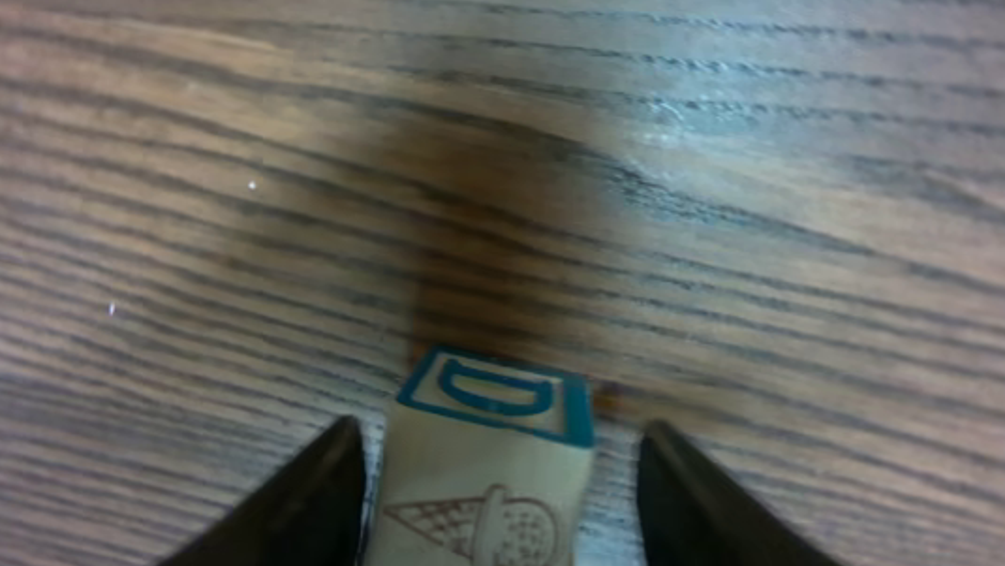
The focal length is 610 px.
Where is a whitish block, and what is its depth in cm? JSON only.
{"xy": [489, 452], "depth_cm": 8.2}
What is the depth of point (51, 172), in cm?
11.7
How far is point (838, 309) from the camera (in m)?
0.11
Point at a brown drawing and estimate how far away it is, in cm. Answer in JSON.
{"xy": [496, 529], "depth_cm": 8.2}
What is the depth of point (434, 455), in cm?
8.2
